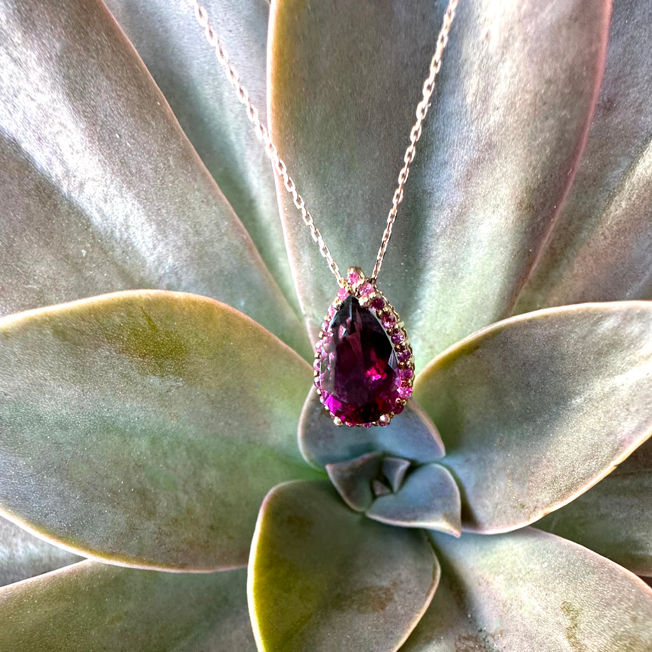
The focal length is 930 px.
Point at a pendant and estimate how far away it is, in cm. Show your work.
Location: (363, 357)
Endpoints: (358, 267), (367, 426)
Span in pixels = √((367 − 358)² + (426 − 267)²) = 159 px
True span ≈ 1.7 cm
Depth = focal length × true span ÷ span in pixels = 930 × 1.7 ÷ 159 = 9.9 cm
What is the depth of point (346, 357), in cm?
9.9
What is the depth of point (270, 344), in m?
0.102
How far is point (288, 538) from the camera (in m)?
0.096
